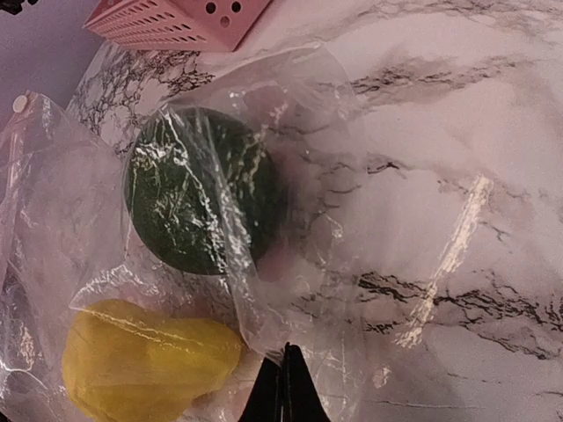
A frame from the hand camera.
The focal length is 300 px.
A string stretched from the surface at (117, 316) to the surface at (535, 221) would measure 17.7 centimetres.
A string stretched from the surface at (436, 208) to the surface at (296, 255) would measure 6.3 centimetres.
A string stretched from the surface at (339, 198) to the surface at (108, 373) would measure 12.6 centimetres.
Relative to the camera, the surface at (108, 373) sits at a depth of 10.3 centimetres.
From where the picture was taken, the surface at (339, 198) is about 12.9 centimetres away.
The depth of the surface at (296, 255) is 13.3 centimetres.
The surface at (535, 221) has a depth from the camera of 8.0 centimetres.
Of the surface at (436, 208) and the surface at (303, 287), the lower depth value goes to the surface at (436, 208).
